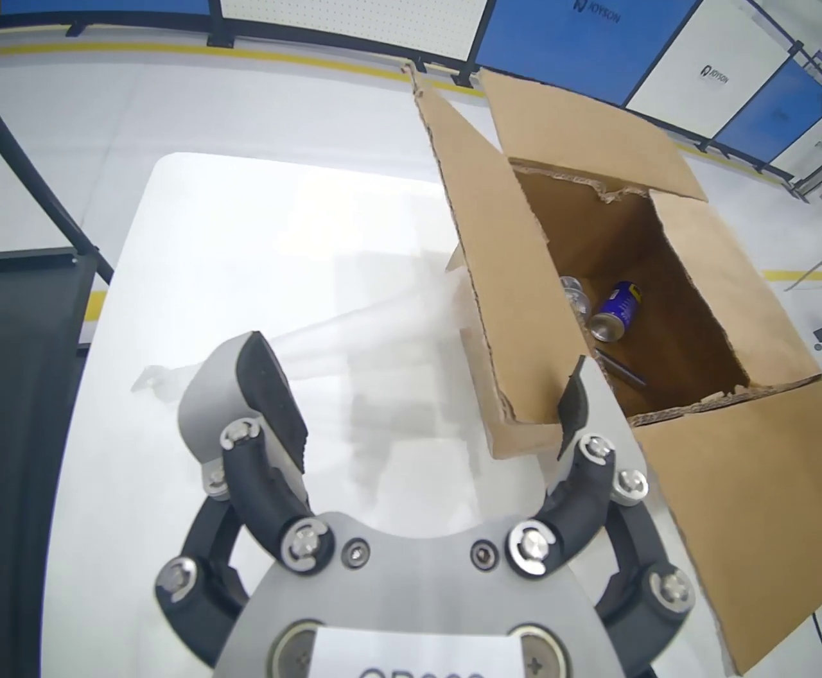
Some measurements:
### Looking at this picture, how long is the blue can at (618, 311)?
8.9 cm or so.

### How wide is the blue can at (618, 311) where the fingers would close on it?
Around 3.9 cm, I'd say.

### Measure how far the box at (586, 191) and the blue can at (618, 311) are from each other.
About 15.8 cm apart.

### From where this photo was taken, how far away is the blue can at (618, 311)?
Maybe 37.9 cm.

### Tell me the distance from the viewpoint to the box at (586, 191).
I'd say 30.8 cm.

